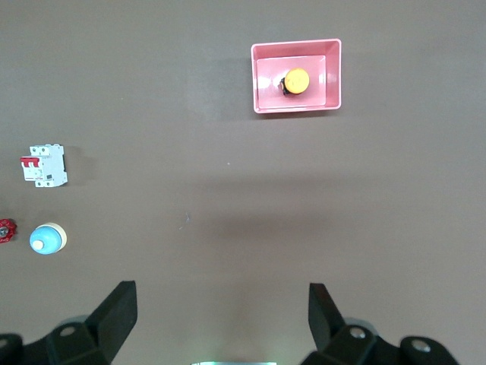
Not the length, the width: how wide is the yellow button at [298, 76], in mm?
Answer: 40
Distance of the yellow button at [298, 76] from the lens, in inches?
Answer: 18.3
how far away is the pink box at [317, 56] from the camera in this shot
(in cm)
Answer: 53.0
